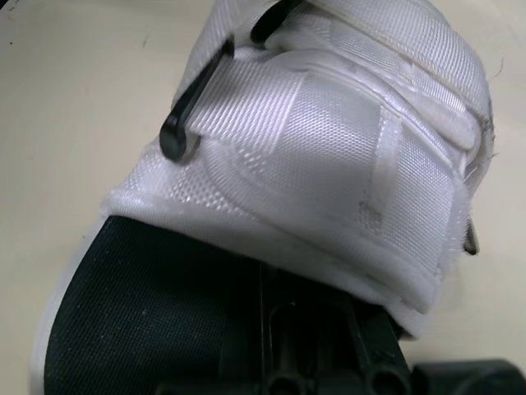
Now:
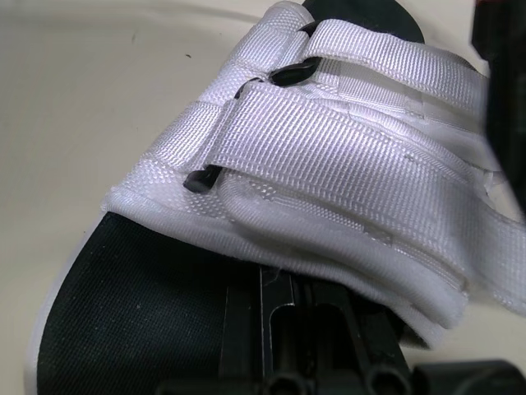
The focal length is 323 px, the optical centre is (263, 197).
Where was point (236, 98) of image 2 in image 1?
moved
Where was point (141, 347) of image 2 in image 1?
[151, 354]
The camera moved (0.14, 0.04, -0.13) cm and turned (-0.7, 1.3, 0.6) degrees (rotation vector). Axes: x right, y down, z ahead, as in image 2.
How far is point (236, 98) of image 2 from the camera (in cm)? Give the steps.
In image 1: it moved, so can't triangulate
Depth ~ 7.6 cm
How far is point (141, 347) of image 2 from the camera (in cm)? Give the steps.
In image 1: (151, 354)
Lens distortion: small
Without the rotation = (151, 354) rotated by (0.7, -1.3, -0.6) degrees = (145, 352)
Shift in y = 352 - 347 = 5 px, too small to triangulate
Depth ~ 7.8 cm
